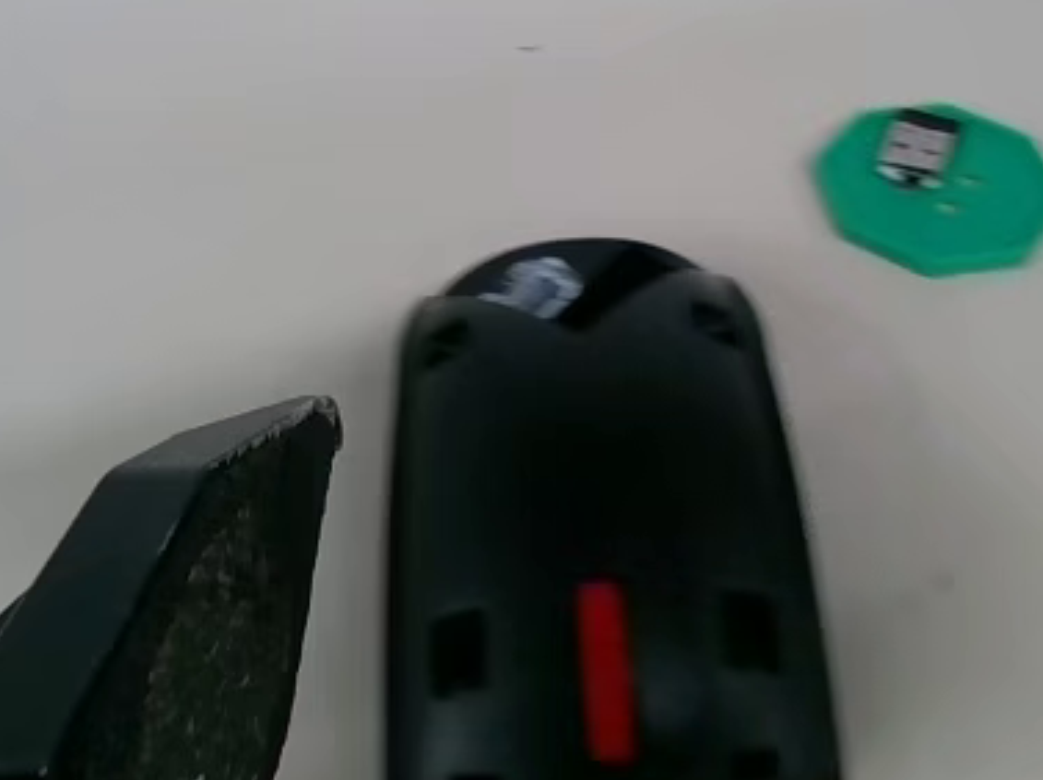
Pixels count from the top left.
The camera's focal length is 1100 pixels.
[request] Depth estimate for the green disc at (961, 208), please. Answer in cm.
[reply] Depth: 20.9 centimeters.
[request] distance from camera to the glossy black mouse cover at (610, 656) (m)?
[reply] It's roughly 0.131 meters from the lens.
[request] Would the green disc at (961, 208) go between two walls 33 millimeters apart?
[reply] nope
